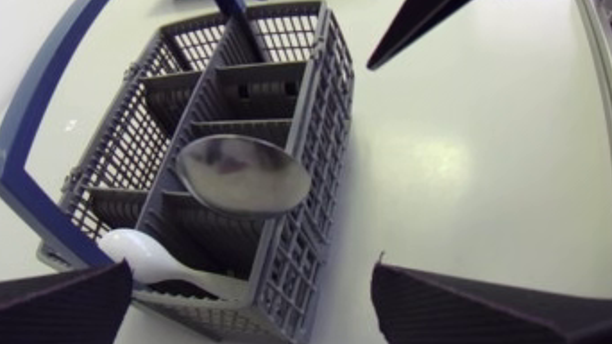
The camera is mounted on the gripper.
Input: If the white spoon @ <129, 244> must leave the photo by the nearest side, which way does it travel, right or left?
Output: Left.
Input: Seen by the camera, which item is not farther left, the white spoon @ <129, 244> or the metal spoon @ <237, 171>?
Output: The metal spoon.
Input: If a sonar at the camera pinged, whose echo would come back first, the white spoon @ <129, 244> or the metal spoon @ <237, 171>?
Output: The metal spoon.
